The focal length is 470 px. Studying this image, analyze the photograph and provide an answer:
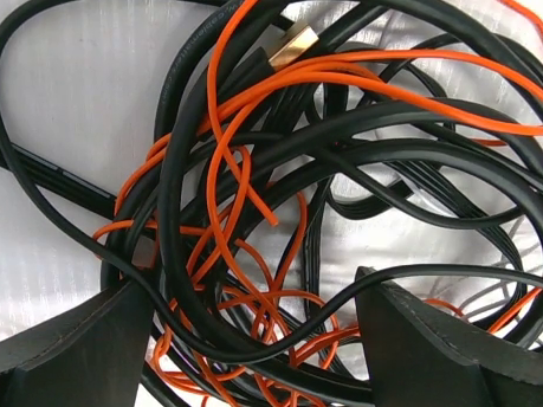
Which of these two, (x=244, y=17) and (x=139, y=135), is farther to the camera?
(x=139, y=135)

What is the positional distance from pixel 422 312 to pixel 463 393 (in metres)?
0.031

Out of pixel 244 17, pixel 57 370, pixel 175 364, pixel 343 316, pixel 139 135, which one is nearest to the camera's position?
pixel 57 370

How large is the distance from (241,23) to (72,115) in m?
0.052

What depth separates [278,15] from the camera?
0.112 metres

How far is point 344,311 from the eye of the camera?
17.2cm

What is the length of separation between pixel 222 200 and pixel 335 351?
76 mm

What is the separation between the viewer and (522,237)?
7.02 inches

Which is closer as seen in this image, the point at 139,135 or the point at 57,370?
the point at 57,370

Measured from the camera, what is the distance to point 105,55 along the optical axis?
0.392 feet

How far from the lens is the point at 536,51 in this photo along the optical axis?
14.7 centimetres

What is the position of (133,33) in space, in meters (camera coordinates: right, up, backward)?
(-0.035, 0.043, -0.119)

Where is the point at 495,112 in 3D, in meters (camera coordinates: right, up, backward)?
(0.058, 0.024, -0.124)

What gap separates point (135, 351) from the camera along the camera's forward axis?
0.128m

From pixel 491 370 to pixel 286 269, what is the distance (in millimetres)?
85

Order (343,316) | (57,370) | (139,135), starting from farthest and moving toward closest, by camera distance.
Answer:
(343,316), (139,135), (57,370)

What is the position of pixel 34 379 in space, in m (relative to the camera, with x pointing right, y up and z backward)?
(-0.038, -0.028, -0.071)

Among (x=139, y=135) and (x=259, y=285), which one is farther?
(x=259, y=285)

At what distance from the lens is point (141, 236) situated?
5.01 inches

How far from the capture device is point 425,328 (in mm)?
93

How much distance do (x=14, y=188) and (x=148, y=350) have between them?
66 millimetres

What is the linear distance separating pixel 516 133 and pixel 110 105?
10.5 cm

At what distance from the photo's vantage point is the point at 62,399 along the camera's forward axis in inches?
3.16
